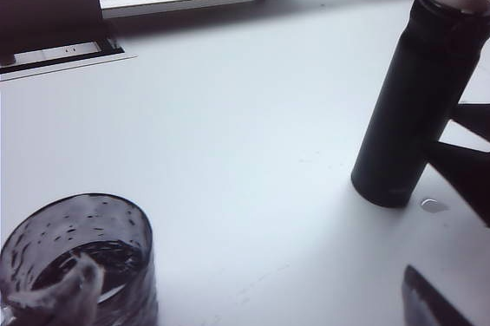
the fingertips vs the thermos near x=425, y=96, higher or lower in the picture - lower
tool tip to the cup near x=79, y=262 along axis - 4.5 inches
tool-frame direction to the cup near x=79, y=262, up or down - down
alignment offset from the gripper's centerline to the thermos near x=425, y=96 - 4.8 inches to the right, then 2.3 inches down
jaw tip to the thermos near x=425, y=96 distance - 10.6 inches
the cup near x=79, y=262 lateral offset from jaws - 4.9 inches to the left
